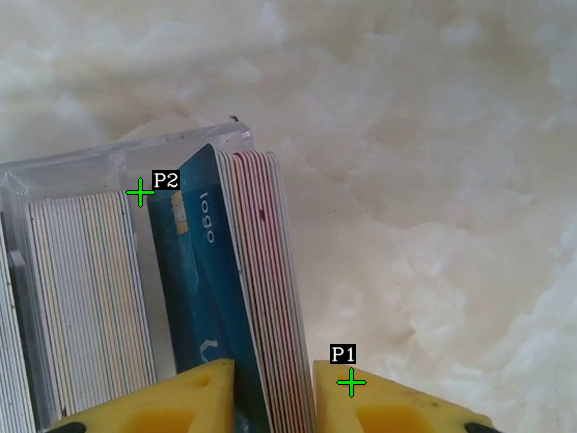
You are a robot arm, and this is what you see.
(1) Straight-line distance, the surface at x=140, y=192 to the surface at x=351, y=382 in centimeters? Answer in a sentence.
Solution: distance from the surface at x=140, y=192 to the surface at x=351, y=382 is roughly 11.3 cm
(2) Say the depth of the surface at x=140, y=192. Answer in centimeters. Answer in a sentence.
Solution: Looking through the camera, the surface at x=140, y=192 is about 15.8 cm away.
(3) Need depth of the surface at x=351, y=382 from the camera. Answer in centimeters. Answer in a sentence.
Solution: From the look of it, the surface at x=351, y=382 is 7.9 cm from the camera.
